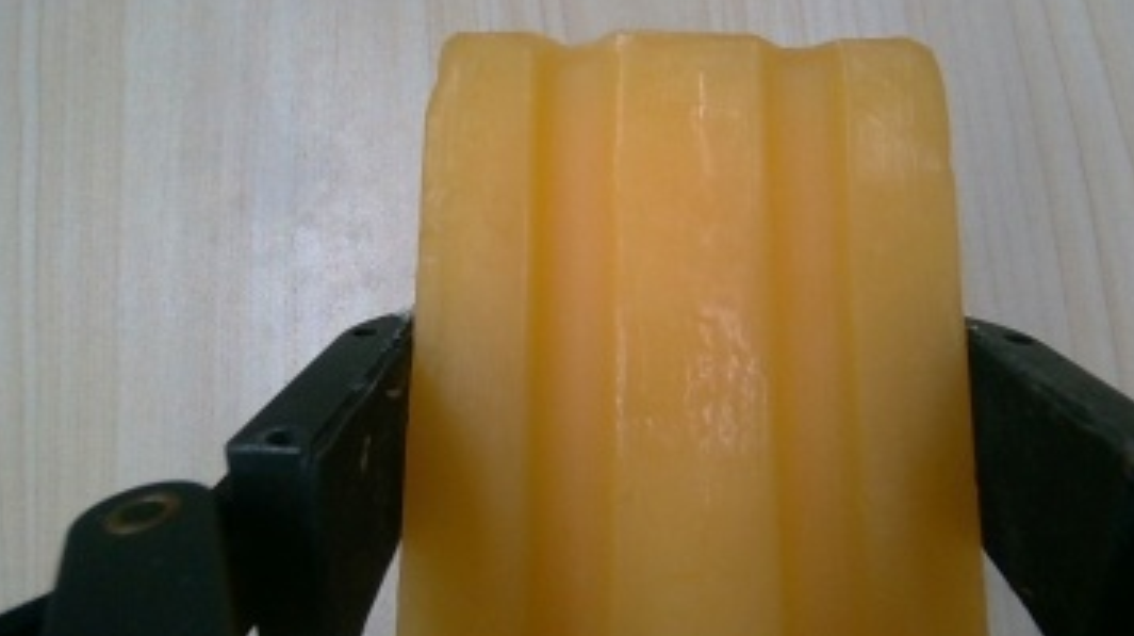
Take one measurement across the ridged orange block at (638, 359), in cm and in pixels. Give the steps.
Physical size ≈ 6.4 cm
Edge pixels: (416, 359), (963, 359)
Size in the image = 963 - 416 = 547 px
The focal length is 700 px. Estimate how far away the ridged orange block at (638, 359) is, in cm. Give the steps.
Distance from the camera = focal length × physical size / size in the image = 700 × 6.4 / 547 = 8.2 cm
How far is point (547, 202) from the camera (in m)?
0.083
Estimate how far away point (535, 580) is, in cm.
7.7
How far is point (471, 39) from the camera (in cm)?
8.6
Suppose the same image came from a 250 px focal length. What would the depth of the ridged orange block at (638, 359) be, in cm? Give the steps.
Distance from the camera = focal length × physical size / size in the image = 250 × 6.4 / 547 = 2.9 cm
